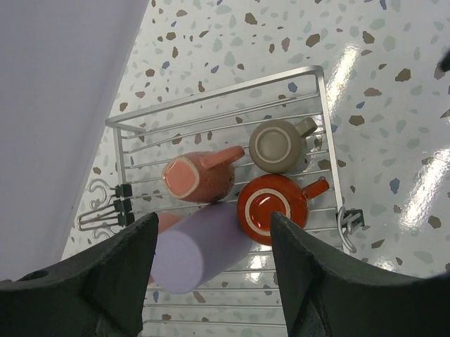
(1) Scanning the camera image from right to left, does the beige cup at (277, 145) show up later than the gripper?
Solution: no
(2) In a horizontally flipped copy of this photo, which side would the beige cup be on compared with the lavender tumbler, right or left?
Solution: left
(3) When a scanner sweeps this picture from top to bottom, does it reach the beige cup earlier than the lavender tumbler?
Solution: yes
